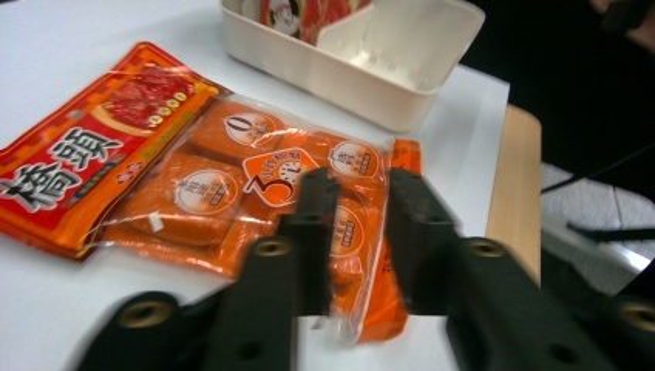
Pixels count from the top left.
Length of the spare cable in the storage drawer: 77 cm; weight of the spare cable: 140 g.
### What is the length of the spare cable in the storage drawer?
The spare cable is 77 cm long.

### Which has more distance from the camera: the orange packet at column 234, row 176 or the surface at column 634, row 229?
The surface at column 634, row 229

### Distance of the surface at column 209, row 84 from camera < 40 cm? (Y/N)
Y

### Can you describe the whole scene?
Orange and red packets lie on a white tabletop, with an off-white plastic box behind them holding another packet. The dark jaws of a gripper reach in from the bottom of the view. Beyond the table's edge, the background is mostly dark, with some pale floor showing.

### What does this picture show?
It shows a robot gripper's view of brightly coloured packets and an open box on a white table.

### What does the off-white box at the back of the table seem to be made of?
Plastic

